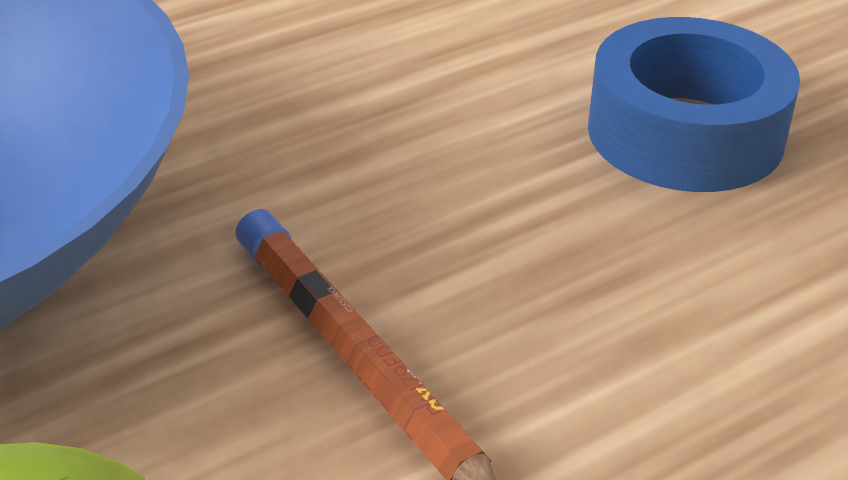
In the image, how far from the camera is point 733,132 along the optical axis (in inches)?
11.84

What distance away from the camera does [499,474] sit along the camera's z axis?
243 millimetres

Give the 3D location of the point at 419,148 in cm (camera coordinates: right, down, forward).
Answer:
(-0.1, -2.2, 32.3)

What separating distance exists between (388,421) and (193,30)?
155 millimetres

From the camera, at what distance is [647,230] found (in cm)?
29.9

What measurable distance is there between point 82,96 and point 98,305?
0.056 meters

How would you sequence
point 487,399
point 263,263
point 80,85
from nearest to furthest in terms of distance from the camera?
point 487,399 < point 263,263 < point 80,85

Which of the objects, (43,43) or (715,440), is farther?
(43,43)

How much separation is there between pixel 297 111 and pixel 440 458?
0.125 meters

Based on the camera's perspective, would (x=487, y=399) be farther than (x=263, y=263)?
No

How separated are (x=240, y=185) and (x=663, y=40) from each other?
11.1 cm

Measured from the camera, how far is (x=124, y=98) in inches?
11.59

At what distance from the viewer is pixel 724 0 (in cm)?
38.2

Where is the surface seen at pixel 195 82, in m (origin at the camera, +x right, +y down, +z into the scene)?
(-0.059, -0.041, 0.344)

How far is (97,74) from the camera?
30.4cm

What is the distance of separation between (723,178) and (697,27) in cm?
4.5

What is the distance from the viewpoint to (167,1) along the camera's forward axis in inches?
14.81

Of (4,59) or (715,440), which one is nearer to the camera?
(715,440)

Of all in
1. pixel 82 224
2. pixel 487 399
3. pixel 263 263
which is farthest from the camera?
pixel 263 263

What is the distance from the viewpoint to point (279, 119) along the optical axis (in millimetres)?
331

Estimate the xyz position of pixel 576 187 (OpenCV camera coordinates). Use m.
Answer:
(0.036, -0.012, 0.311)

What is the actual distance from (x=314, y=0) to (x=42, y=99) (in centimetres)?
9.6

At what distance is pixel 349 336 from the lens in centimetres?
25.8
